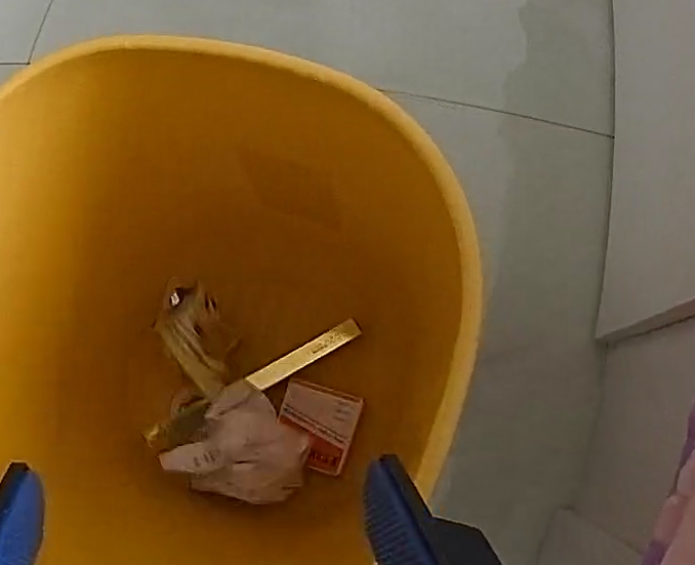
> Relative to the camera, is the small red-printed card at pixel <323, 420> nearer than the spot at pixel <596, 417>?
Yep.
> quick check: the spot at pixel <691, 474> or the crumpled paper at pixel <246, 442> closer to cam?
the spot at pixel <691, 474>
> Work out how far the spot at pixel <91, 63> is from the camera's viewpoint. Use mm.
That's 212 millimetres.
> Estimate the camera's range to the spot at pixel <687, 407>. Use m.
Approximately 0.331 metres.
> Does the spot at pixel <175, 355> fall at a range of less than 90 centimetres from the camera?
Yep.
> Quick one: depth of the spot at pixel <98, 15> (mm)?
Close to 653 millimetres.
